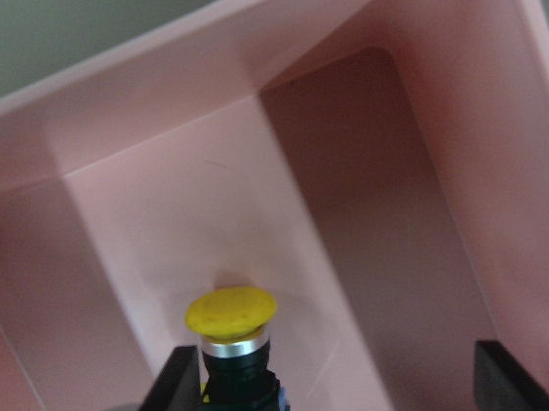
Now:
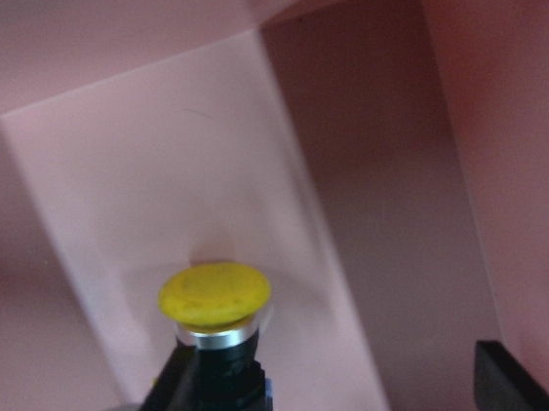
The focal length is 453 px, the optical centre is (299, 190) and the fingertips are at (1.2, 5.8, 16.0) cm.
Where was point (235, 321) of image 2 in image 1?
[246, 333]
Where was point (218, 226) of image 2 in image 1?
[236, 257]
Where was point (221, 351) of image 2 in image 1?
[235, 358]
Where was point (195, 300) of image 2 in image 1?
[212, 315]
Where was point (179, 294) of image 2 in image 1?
[200, 311]
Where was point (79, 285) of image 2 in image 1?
[127, 308]
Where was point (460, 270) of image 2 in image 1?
[453, 281]
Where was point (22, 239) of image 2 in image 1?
[84, 270]
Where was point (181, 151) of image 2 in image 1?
[203, 196]
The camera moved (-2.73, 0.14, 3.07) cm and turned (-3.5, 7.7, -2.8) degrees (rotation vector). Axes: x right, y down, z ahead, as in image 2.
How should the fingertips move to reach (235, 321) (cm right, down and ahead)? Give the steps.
Match in image 1: (246, 333)
Lens distortion: small
Without the rotation = (246, 333) rotated by (3.5, -7.7, 2.8) degrees = (178, 302)
Parallax in x = 178 - 235 = -57 px
Pixels from centre = 178 - 299 = -121 px
Depth = (focal length * move right - pixels from centre * move ahead) / parallax = (453 * (-2.73) - (-121) * 3.07) / (-57) = (-1236.69 - (-371.47)) / (-57) = -865.22 / (-57) = 15.2 cm
Right of the camera = (x - centre x) * depth / focal length = (235 - 299) * 15.2 / 453 = -2.1 cm
Down from the camera = (y - centre y) * depth / focal length = (321 - 190) * 15.2 / 453 = 4.4 cm
Offset = (right, down, depth) - fingertips = (-2.1, 4.4, 15.2) - (1.2, 5.8, 16.0) = (-3.3, -1.4, -0.8) cm
If I closed now, would that point be between the fingertips? maybe
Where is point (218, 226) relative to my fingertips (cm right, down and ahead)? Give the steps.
Match in image 1: (236, 257)
Lens distortion: small
Without the rotation = (236, 257) rotated by (3.5, -7.7, 2.8) degrees = (170, 226)
Parallax in x = 170 - 218 = -48 px
Pixels from centre = 170 - 299 = -129 px
Depth = (focal length * move right - pixels from centre * move ahead) / parallax = (453 * (-2.73) - (-129) * 3.07) / (-48) = (-1236.69 - (-396.03)) / (-48) = -840.66 / (-48) = 17.5 cm
Right of the camera = (x - centre x) * depth / focal length = (218 - 299) * 17.5 / 453 = -3.1 cm
Down from the camera = (y - centre y) * depth / focal length = (226 - 190) * 17.5 / 453 = 1.4 cm
Offset = (right, down, depth) - fingertips = (-3.1, 1.4, 17.5) - (1.2, 5.8, 16.0) = (-4.3, -4.4, 1.5) cm
If I closed now, would that point be between the fingertips? no
